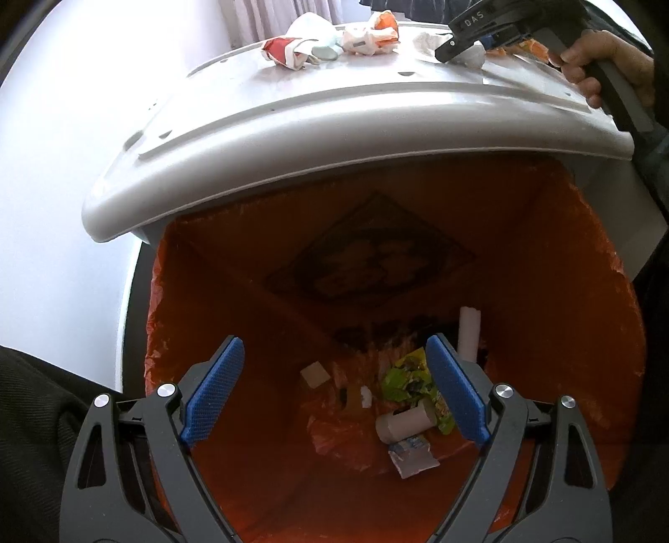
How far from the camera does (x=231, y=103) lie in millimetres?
172

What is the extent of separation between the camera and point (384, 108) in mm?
121

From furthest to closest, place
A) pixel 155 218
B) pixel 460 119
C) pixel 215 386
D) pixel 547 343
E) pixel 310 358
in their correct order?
pixel 310 358, pixel 547 343, pixel 155 218, pixel 460 119, pixel 215 386

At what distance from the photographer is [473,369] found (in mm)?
79

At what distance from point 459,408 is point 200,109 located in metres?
0.29

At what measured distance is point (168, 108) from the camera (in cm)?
22.2

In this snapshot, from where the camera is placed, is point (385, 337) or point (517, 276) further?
point (385, 337)

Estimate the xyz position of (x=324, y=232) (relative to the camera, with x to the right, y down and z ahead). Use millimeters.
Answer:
(-9, -32, 201)

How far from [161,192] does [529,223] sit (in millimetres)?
314

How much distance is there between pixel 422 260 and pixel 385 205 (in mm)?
93

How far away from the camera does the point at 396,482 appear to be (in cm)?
25.0

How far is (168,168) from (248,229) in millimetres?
78

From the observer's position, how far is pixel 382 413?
0.32 m

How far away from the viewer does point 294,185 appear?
161mm

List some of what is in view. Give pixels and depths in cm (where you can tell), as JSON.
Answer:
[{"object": "cardboard tube", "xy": [404, 424], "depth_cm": 28.9}, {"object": "orange-lined bin", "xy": [606, 334]}]

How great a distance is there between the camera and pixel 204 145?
0.13 metres

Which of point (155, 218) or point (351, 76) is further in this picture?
point (351, 76)

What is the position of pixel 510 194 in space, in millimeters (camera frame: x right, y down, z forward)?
(152, -69, 179)
